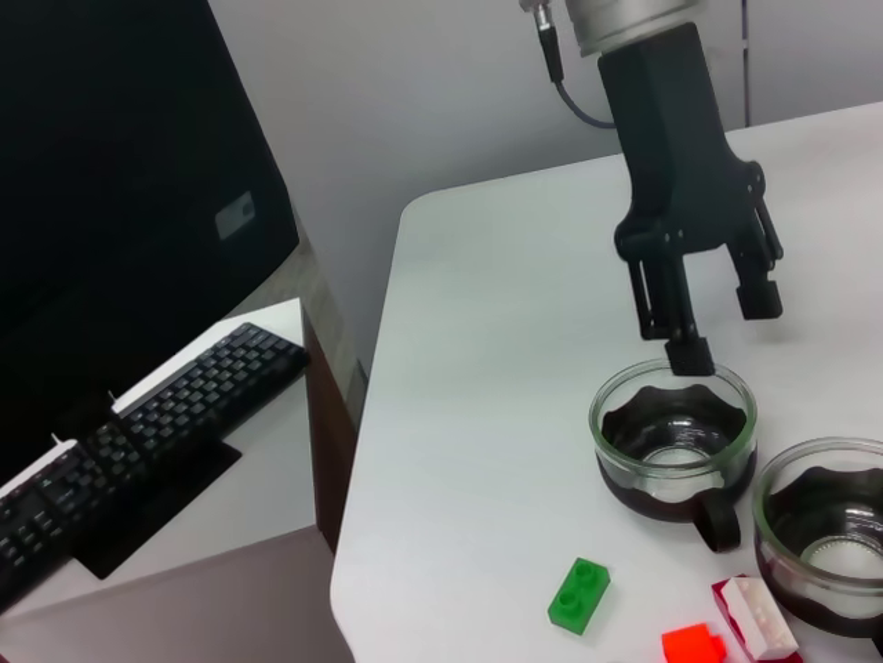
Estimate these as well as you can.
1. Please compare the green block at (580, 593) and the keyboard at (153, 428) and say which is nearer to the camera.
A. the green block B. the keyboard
A. the green block
